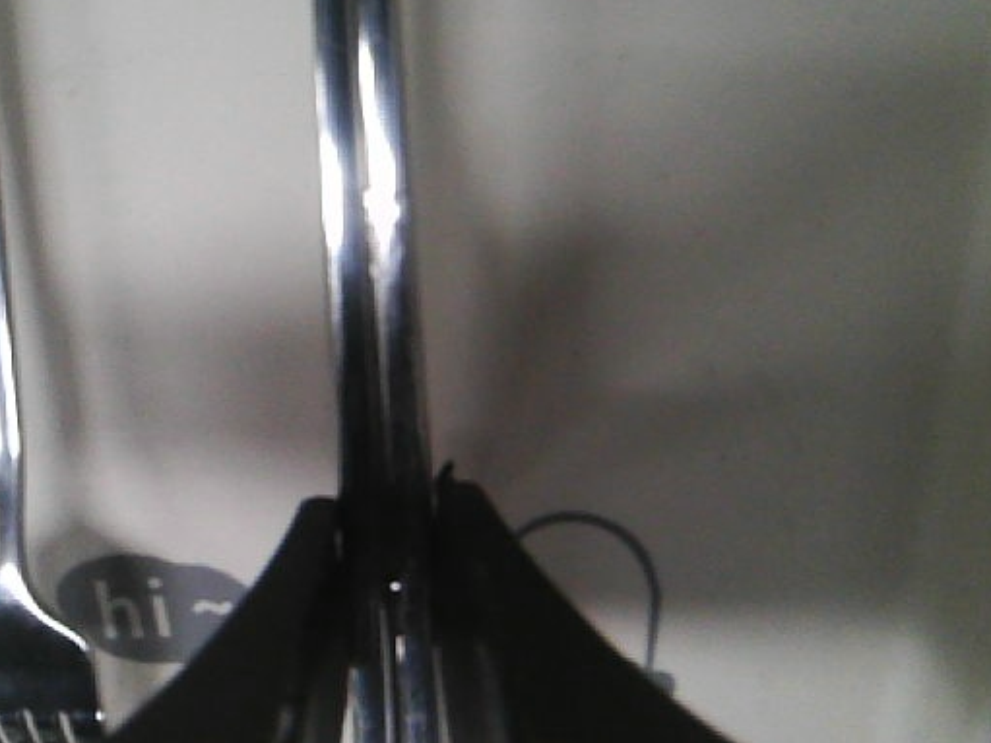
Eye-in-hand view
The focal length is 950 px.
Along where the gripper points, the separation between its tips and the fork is 9 mm.
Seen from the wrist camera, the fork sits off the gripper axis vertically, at 24 mm down.
